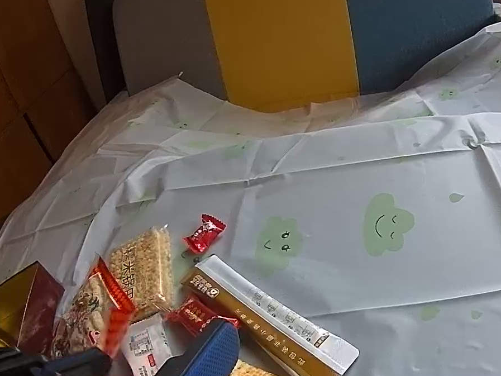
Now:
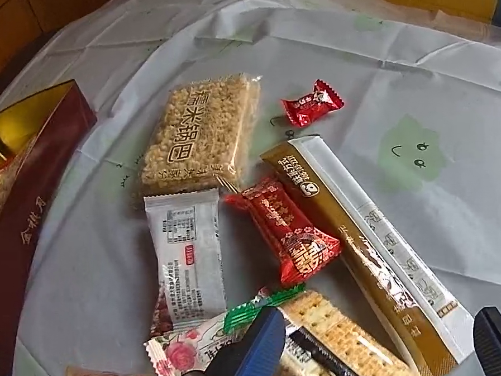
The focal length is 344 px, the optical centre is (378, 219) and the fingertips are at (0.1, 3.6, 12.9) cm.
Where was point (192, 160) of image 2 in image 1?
[136, 298]
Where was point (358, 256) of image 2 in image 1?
[250, 325]
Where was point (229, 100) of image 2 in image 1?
[149, 250]
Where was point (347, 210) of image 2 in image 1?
[238, 298]
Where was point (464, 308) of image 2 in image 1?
[335, 335]
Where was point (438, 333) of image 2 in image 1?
[318, 357]
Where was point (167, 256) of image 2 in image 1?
[137, 365]
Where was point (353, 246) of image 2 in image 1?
[246, 319]
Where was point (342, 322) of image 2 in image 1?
[249, 369]
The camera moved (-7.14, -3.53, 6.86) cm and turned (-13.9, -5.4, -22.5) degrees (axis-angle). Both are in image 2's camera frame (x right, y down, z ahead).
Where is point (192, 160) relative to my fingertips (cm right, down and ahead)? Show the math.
Same point in image 1: (136, 298)
Lens distortion: too large to triangulate
Depth by eye ≈ 19.4 cm
Right of the camera ≈ -11.8 cm
Down from the camera ≈ -3.8 cm
Offset = (right, down, depth) − fingertips = (-11.8, -3.8, 19.4) − (0.1, 3.6, 12.9) = (-11.9, -7.4, 6.5) cm
If I closed now, would that point be between the fingertips? no
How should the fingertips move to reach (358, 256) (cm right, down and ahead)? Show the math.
Same point in image 1: (250, 325)
Lens distortion: too large to triangulate
Depth by eye ≈ 17.7 cm
Right of the camera = (x − centre x) × depth ÷ focal length = (358 − 378) × 17.7 ÷ 344 = -1.0 cm
Down from the camera = (y − centre y) × depth ÷ focal length = (256 − 219) × 17.7 ÷ 344 = 1.9 cm
Offset = (right, down, depth) − fingertips = (-1.0, 1.9, 17.7) − (0.1, 3.6, 12.9) = (-1.1, -1.7, 4.8) cm
If I closed now, would that point be between the fingertips? no
